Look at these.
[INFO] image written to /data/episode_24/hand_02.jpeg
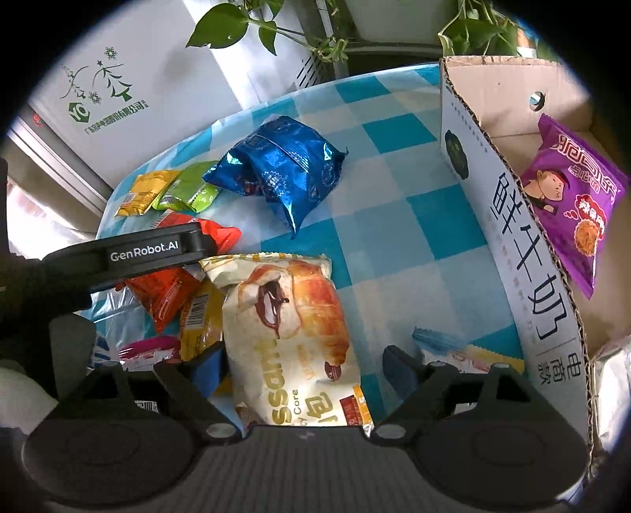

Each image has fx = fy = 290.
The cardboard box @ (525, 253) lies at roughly 11.6 centimetres from the camera.
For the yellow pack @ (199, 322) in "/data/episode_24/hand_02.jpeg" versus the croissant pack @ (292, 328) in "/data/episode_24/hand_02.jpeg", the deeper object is the yellow pack.
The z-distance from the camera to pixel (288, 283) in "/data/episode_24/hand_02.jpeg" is 13.0 centimetres.
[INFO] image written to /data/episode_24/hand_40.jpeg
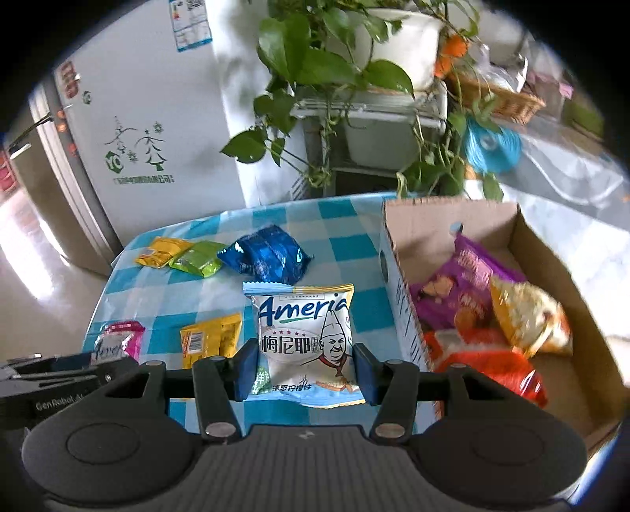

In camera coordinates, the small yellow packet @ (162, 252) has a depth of 39.1 centimetres.
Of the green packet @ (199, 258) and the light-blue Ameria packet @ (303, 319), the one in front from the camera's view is the light-blue Ameria packet.
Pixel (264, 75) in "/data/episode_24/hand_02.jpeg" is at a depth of 35.2 centimetres.
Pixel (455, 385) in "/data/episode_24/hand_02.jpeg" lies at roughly 7.5 centimetres from the camera.
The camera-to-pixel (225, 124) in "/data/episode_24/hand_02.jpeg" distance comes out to 33.4 centimetres.
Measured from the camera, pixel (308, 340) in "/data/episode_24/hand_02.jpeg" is 11.7 centimetres away.
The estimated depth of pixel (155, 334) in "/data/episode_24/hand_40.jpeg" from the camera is 29.6 centimetres.
